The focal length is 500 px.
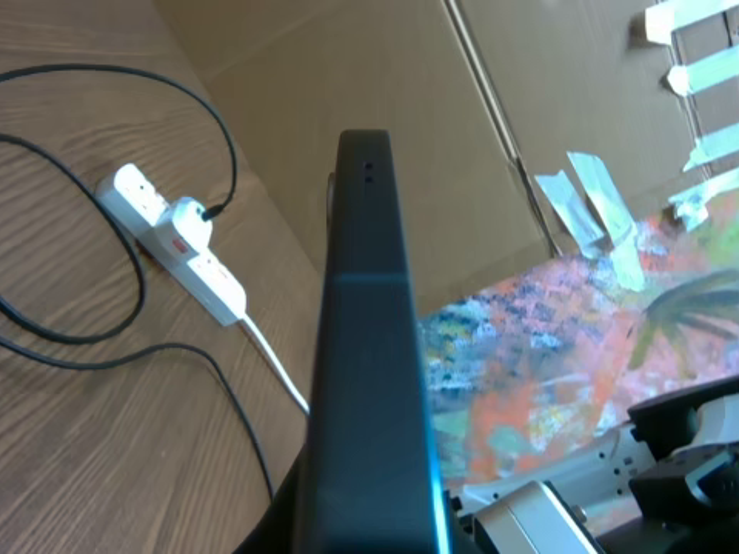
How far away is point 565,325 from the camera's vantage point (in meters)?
1.065

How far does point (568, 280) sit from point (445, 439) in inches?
18.65

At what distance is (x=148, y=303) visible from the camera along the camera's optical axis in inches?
18.62

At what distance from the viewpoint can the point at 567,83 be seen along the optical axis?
87.0 centimetres

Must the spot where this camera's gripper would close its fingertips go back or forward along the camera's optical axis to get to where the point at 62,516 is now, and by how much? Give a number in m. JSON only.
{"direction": "forward", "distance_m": 0.212}

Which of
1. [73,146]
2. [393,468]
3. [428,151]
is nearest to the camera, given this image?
[393,468]

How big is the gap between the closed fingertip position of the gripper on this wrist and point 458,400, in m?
1.100

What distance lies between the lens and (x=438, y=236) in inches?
38.80

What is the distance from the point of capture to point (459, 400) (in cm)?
114.7

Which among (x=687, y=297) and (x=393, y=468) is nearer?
(x=393, y=468)

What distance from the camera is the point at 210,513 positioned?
16.81 inches

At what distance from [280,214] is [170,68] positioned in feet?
1.023

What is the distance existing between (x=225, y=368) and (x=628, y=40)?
83.1 cm

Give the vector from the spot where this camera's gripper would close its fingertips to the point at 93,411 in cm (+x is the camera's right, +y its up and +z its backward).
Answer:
(-20.0, -6.4, -26.5)

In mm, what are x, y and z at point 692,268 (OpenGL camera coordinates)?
(653, 17, -1007)

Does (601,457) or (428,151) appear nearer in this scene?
(601,457)

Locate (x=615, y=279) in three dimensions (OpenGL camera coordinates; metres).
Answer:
(0.501, -0.005, -1.019)

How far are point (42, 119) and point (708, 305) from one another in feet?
3.886

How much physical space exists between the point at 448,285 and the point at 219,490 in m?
0.675

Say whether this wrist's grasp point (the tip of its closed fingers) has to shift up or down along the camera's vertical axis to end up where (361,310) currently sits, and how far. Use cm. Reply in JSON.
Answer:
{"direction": "up", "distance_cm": 2.9}

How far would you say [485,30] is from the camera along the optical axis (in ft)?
2.751

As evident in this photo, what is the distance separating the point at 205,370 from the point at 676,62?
90.2 cm

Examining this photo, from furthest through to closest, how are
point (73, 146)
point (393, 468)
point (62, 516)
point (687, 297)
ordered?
point (687, 297) → point (73, 146) → point (62, 516) → point (393, 468)

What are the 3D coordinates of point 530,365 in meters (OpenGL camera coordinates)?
(0.356, -0.196, -1.106)

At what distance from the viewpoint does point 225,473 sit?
1.534 feet

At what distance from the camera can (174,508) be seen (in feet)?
1.288
